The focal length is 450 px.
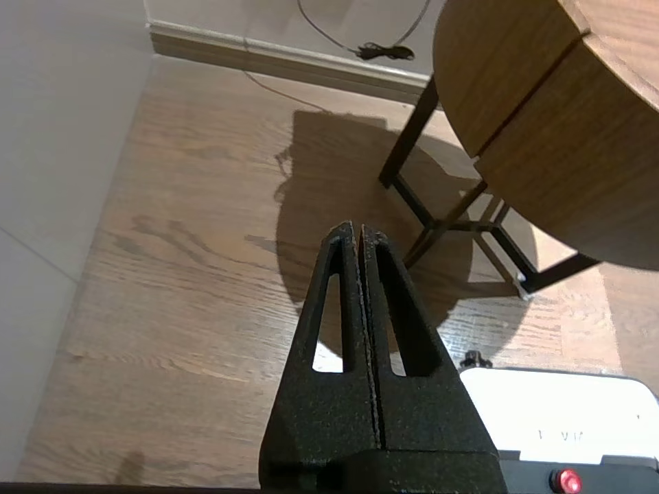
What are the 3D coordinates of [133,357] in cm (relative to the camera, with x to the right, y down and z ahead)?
(-35.9, 20.2, 79.8)

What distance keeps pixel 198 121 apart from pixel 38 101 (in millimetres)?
432

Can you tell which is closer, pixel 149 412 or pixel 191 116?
pixel 149 412

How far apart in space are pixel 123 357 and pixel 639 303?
1.071 meters

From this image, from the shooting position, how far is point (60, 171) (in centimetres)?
68.7

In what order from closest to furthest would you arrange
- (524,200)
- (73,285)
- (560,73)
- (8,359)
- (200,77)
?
(560,73)
(524,200)
(8,359)
(73,285)
(200,77)

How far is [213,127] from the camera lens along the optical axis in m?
1.000

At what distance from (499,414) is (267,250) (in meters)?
0.533

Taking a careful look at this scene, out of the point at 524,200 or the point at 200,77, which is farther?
the point at 200,77

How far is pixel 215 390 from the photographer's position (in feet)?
2.602

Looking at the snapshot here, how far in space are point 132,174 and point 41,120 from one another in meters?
0.326

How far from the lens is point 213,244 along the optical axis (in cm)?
89.5

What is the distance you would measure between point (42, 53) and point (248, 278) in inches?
19.30

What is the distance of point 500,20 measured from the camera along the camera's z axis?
13.35 inches

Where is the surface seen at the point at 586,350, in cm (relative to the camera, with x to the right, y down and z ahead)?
(52.6, 21.4, 92.0)

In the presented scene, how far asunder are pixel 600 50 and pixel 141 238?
817mm

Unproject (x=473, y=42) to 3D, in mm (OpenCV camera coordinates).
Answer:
(120, -172, 377)

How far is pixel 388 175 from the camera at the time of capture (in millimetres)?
955

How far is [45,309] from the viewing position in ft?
2.337

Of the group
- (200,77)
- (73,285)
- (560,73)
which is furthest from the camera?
(200,77)

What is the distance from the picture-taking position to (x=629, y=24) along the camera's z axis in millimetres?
289

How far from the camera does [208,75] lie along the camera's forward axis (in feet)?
3.462
